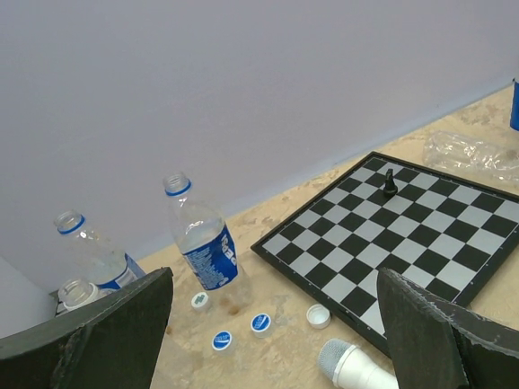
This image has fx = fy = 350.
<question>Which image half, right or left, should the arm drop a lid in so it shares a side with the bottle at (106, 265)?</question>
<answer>Left</answer>
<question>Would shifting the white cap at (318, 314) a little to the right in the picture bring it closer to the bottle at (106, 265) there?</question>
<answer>No</answer>
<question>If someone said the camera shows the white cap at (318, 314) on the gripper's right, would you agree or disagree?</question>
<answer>Agree</answer>
